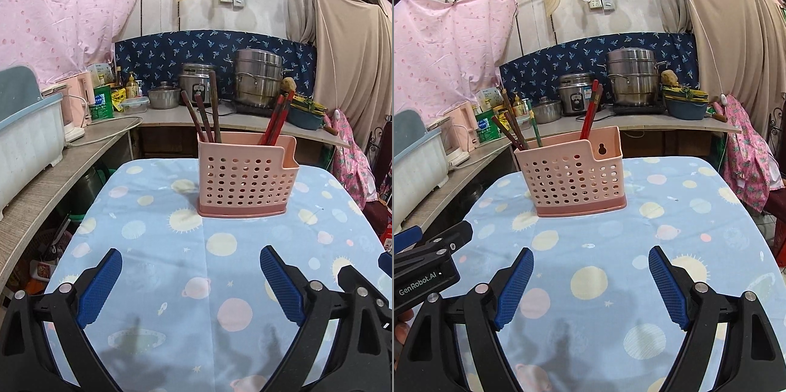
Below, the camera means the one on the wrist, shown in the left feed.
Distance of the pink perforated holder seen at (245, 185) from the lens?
30.9 cm
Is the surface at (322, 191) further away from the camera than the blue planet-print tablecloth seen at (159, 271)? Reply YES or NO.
YES
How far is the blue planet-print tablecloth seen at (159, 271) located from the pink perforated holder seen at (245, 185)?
19.7 cm
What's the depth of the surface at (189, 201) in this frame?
38.5 cm
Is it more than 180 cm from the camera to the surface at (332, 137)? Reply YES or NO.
NO
